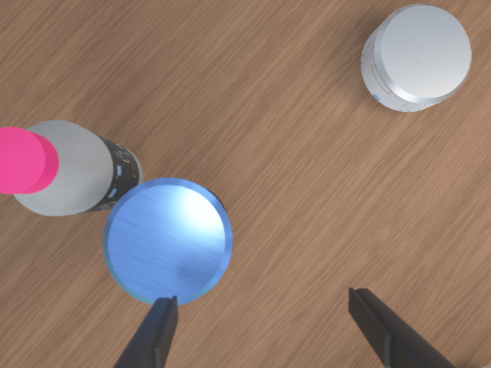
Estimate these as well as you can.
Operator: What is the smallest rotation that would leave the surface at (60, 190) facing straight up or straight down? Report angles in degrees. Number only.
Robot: 62
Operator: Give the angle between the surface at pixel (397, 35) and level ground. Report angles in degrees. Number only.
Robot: 0
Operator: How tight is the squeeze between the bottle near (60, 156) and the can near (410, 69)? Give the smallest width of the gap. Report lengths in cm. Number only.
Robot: 21.0
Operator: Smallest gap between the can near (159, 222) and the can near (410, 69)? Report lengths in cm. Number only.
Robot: 16.5
